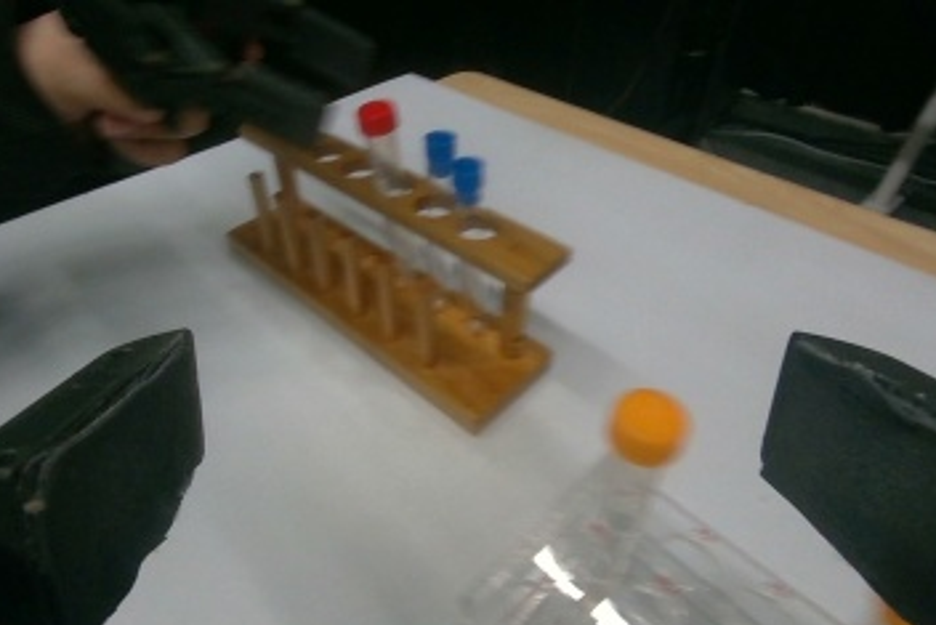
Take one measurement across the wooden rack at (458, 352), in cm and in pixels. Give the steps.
True size ≈ 20.8 cm
Opposite edges: (259, 215), (550, 353)
Size in pixels = sqrt((550 - 259)^2 + (353 - 215)^2) = 322 px
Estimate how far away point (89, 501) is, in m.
0.061
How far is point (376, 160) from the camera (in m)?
0.306
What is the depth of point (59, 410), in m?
0.063
